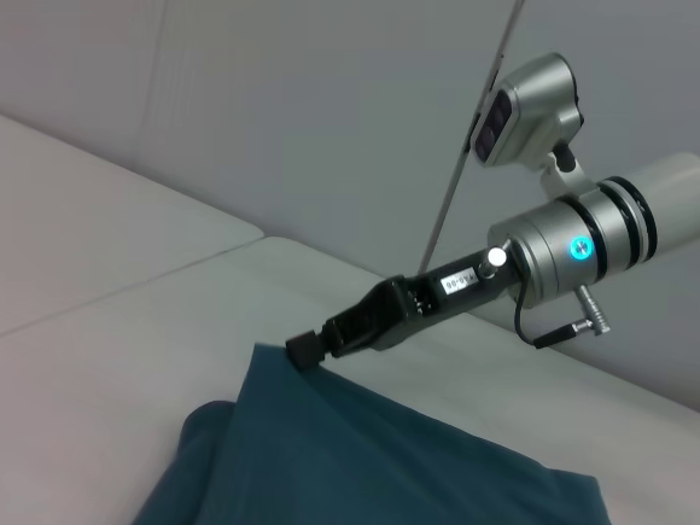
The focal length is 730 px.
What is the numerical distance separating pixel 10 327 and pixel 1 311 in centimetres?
2.1

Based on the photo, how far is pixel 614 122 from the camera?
2.368 ft

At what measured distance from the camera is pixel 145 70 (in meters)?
0.88

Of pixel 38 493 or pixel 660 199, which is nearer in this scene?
pixel 38 493

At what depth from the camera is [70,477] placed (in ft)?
1.23

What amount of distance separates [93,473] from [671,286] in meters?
0.58

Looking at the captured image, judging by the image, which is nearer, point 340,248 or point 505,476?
point 505,476

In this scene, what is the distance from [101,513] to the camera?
360mm

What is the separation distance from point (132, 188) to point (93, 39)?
0.659ft

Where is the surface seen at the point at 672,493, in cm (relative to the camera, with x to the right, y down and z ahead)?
(24.4, 17.5, 56.1)

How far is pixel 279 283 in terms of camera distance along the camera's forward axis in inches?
28.23

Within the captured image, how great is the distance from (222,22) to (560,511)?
63.0 centimetres

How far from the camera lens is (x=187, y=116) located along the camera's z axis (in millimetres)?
877

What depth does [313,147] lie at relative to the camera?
832mm

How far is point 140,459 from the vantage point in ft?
1.33

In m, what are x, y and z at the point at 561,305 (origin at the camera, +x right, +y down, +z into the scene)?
(0.225, 0.046, 0.784)

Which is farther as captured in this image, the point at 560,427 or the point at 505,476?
the point at 560,427

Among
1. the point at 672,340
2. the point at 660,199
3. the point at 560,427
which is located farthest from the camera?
the point at 672,340

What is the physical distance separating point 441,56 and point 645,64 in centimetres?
19.6

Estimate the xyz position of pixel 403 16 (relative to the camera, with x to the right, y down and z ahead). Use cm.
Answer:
(5.5, -25.5, 76.5)

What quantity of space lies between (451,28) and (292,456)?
0.50 meters

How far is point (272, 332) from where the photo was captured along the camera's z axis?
1.995ft

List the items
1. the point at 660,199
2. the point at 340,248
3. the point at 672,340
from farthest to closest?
the point at 340,248, the point at 672,340, the point at 660,199
